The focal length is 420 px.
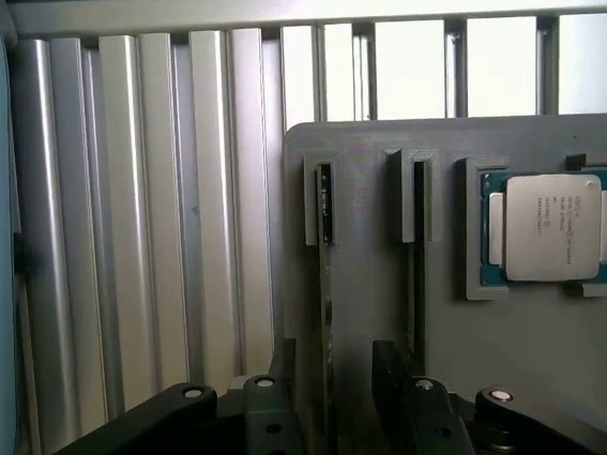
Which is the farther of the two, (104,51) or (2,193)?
(104,51)

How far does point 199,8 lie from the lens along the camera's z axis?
0.617 ft

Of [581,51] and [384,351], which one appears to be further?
[581,51]

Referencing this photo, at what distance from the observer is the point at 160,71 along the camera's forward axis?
0.624ft

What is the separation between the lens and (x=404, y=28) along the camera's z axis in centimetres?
18.6

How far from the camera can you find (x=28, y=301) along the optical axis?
0.638 feet

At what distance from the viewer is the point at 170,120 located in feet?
0.629

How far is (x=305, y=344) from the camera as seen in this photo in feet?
0.617

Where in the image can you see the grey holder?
(385, 146)

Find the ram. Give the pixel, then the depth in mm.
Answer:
(327, 284), 174 mm

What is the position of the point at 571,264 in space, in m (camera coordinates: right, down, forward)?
(0.107, 0.015, 0.167)

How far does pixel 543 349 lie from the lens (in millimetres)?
184

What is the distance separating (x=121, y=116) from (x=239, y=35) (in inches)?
2.54

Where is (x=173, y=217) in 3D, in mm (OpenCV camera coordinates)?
(-60, -4, 194)

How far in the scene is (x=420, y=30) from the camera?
18.6 centimetres

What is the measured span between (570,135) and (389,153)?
0.253 feet

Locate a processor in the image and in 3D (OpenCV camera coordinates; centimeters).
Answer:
[556,229], at (10.0, 0.1, 16.6)

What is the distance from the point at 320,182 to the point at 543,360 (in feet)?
0.419

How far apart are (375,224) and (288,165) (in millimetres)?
45
